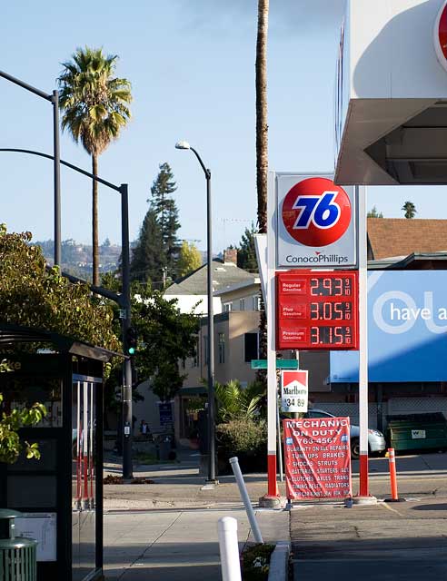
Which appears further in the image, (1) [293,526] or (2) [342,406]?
(2) [342,406]

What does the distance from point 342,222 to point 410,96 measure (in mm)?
13190

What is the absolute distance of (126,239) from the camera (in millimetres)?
31766

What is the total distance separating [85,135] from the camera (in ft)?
157

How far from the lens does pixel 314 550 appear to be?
1453 centimetres

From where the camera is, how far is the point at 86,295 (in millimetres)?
20547

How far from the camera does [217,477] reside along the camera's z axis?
32188 millimetres

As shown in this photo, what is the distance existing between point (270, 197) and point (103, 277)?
118ft

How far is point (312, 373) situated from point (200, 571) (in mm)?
29877

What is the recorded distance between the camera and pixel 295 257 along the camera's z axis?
69.9 feet

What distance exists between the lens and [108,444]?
5878cm

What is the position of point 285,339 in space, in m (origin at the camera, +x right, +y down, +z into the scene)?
(1.20, 0.96, 20.88)

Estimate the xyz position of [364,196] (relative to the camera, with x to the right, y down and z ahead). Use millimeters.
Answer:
(2739, -1823, 20984)

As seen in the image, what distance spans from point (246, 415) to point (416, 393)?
32.0 ft

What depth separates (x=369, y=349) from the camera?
38562mm

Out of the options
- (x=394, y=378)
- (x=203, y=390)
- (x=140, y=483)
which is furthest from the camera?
(x=203, y=390)

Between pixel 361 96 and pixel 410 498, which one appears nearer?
pixel 361 96

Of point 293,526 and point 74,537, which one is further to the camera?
point 293,526

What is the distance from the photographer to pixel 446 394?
4019cm

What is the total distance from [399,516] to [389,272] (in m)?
21.1

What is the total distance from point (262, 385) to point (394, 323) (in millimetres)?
7831

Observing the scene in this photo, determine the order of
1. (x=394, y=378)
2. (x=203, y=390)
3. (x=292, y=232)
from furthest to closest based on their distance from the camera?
1. (x=203, y=390)
2. (x=394, y=378)
3. (x=292, y=232)

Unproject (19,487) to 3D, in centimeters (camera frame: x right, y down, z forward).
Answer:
(-201, 195, 1069)
